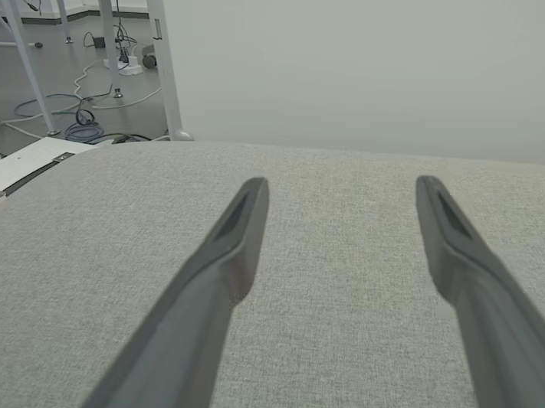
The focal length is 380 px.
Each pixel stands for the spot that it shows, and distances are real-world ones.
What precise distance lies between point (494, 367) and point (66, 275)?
31.0 cm

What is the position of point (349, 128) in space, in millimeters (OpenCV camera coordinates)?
(141, -141, 672)

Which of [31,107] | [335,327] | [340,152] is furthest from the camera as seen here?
[31,107]

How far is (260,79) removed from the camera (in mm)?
656

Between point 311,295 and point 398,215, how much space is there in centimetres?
12.0

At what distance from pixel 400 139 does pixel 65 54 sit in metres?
2.12

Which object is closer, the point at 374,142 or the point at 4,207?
the point at 4,207

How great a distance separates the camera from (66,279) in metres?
0.30

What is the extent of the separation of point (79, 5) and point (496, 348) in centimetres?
332.9

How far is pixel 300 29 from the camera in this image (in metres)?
0.58

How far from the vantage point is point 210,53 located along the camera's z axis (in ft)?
2.14

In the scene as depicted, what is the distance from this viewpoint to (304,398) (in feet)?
0.71

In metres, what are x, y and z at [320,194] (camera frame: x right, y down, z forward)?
(0.047, -0.010, 0.365)

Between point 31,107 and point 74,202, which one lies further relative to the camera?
point 31,107

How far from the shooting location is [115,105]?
1.55m

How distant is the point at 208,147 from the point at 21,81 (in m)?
1.72

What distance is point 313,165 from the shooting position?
16.48 inches

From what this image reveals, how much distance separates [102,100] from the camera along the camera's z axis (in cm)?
159.3

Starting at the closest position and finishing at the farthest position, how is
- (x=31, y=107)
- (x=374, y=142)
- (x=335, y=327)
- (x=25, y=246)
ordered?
(x=335, y=327) < (x=25, y=246) < (x=374, y=142) < (x=31, y=107)

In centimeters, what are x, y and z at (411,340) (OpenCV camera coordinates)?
(8.8, 8.7, 23.6)

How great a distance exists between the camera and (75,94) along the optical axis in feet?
5.36

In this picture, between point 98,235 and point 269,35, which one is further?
point 269,35

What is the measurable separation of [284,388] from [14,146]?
4.359 feet
